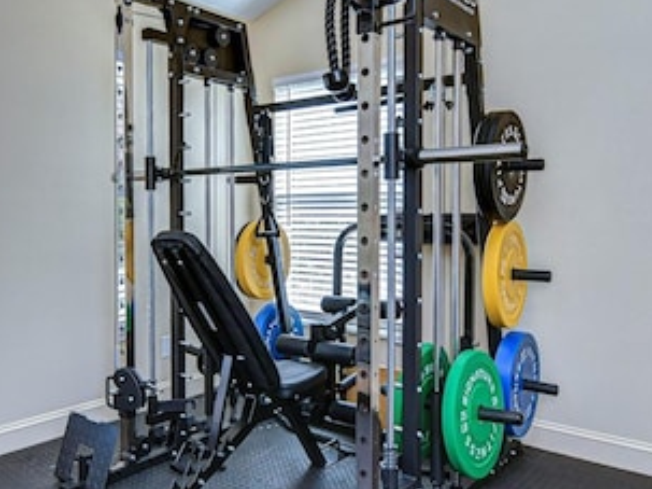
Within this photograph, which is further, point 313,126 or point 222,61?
point 313,126

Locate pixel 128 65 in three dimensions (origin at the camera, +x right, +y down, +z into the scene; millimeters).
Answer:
(-877, -792, 2620)

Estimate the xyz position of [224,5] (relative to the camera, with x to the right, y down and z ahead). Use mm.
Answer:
(-661, -1552, 3910)

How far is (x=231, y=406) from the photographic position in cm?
255

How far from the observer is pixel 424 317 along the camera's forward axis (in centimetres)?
367

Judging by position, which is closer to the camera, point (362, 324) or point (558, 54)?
point (362, 324)

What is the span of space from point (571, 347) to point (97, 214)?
248 centimetres

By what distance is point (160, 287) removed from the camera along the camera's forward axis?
3.64 meters

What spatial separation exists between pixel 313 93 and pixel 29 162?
191 centimetres

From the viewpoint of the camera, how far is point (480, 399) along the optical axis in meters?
2.61

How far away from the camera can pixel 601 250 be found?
10.5 feet

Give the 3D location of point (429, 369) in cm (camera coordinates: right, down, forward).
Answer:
(38, 48, 260)

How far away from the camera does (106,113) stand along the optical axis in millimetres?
3296

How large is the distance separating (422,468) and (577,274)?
1194 millimetres

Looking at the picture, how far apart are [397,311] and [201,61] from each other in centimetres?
155

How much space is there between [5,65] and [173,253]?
1.49m

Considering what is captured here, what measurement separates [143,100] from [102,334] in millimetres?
1422

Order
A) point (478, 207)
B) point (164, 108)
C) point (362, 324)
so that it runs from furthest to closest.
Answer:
point (164, 108) > point (478, 207) > point (362, 324)

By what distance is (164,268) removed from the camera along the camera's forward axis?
2215mm

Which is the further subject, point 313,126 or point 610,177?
point 313,126

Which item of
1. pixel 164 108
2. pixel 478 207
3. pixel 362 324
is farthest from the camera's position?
pixel 164 108

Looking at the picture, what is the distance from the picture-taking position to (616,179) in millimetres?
3144

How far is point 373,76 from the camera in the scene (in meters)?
2.01
